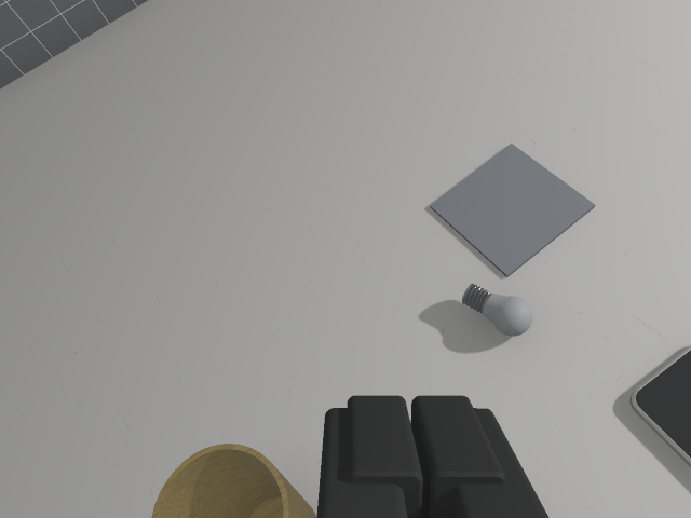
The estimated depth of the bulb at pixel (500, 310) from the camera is 0.391 metres.
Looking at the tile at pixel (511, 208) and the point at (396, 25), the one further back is the point at (396, 25).
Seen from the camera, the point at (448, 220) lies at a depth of 0.461 metres.
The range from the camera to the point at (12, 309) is 0.527 metres.
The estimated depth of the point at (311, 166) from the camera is 0.527 metres.
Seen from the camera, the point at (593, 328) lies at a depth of 0.395 metres.
